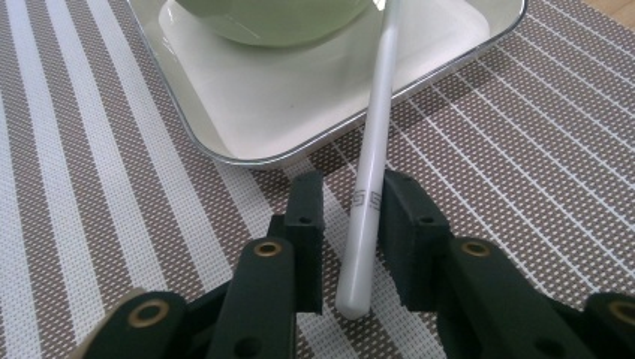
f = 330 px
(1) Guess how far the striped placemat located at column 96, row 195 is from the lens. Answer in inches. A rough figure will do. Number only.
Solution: 5
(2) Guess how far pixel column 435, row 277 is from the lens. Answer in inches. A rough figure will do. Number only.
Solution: 3
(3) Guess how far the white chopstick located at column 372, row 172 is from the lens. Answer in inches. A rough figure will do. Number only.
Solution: 4
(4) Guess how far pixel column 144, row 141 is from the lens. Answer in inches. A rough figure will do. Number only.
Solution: 6
